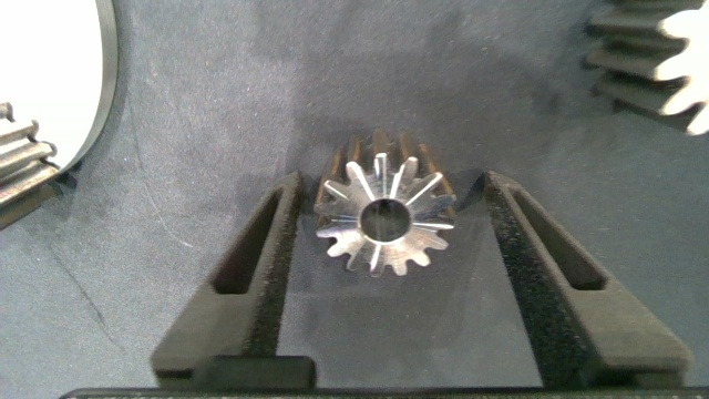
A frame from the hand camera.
Is the point at (161, 194) more remote from the camera than the point at (139, 370)? Reply YES or NO. NO
What's the as-the-crow-flies distance from the point at (374, 270) to the smaller gear at (381, 211)? (in centimeters) 1.8
Which object has the greater depth, the point at (336, 353) or the smaller gear at (381, 211)? point at (336, 353)
Give me the depth of the point at (319, 131). (in centimeters) 11.8
